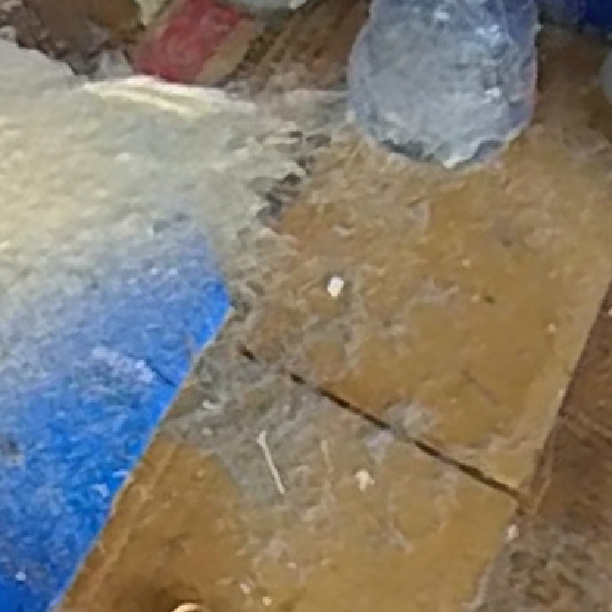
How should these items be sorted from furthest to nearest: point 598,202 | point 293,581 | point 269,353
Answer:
point 598,202, point 269,353, point 293,581

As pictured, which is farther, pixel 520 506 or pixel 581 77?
pixel 581 77

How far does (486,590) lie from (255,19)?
0.292m

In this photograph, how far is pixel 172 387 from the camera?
0.443 meters

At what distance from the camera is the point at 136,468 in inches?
16.84

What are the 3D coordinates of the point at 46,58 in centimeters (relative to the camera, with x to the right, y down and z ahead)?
(-12.5, -12.0, 52.5)

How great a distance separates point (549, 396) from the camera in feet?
1.545

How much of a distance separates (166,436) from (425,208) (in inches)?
6.34

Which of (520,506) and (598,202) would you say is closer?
(520,506)

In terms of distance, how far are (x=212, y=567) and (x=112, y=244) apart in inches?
5.54

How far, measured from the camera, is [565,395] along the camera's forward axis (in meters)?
0.477

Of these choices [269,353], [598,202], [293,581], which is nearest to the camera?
[293,581]

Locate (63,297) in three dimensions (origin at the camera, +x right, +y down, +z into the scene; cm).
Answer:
(-10.0, -0.3, 45.5)

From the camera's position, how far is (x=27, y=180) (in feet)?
1.567

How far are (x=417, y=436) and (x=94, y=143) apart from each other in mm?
192

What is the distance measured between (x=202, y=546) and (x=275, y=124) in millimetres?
202

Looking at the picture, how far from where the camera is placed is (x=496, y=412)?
18.16 inches

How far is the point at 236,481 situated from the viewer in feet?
1.418

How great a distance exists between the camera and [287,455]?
44.0 cm

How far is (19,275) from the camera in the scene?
458 mm

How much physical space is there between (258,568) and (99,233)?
15.5 cm

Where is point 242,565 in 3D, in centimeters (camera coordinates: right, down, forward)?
(-2.4, 9.5, 41.8)

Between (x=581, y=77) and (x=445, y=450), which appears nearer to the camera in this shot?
(x=445, y=450)
